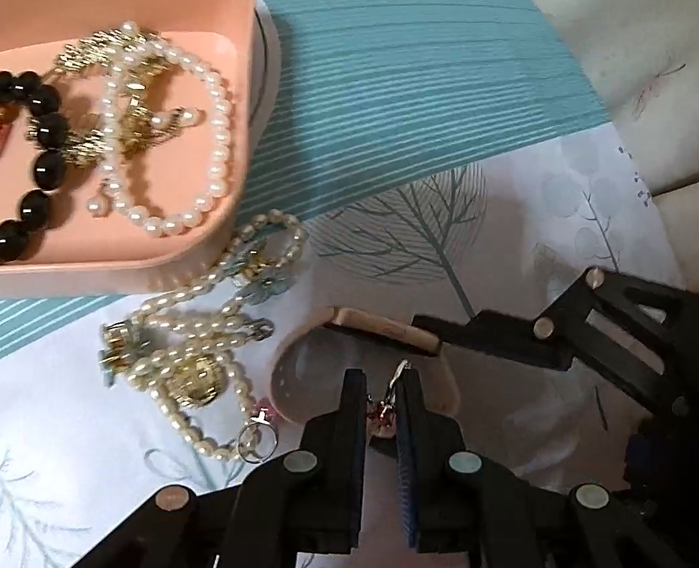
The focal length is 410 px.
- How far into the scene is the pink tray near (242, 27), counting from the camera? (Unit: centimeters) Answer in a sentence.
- Relative to the camera, the pink tray near (242, 27) sits at a depth of 12.8 centimeters.
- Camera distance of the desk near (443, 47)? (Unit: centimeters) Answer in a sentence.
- From where the picture was taken, the desk near (443, 47) is about 21.1 centimeters away.
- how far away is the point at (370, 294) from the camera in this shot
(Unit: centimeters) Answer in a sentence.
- The point at (370, 294) sits 16.7 centimeters from the camera.
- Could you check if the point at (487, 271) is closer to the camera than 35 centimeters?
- Yes.
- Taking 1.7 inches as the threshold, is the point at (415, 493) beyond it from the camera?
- Yes.
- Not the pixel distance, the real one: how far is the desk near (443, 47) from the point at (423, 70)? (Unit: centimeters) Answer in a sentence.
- The real-world distance between the desk near (443, 47) and the point at (423, 70) is approximately 2.9 centimeters.
